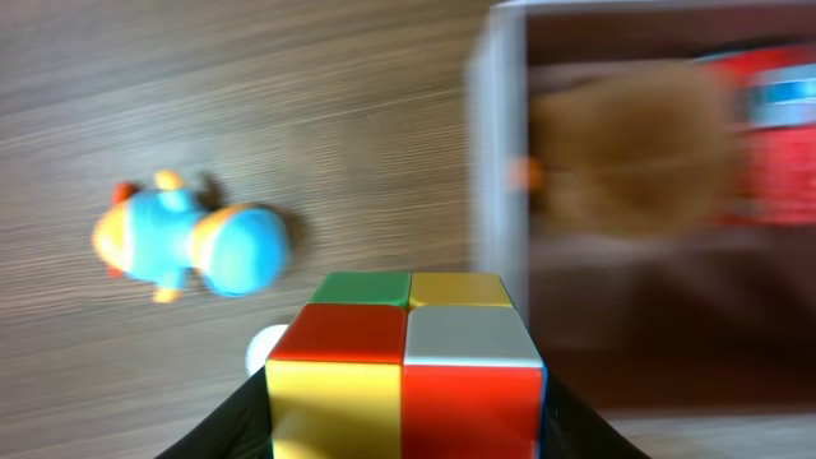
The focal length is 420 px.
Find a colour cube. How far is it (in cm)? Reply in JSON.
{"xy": [406, 370], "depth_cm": 7.2}
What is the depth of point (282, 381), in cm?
7.4
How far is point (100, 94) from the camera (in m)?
0.264
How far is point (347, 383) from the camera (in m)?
0.072
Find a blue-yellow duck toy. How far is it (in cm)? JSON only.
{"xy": [160, 236], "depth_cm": 23.2}
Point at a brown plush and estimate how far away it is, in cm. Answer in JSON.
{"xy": [633, 145], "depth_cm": 19.0}
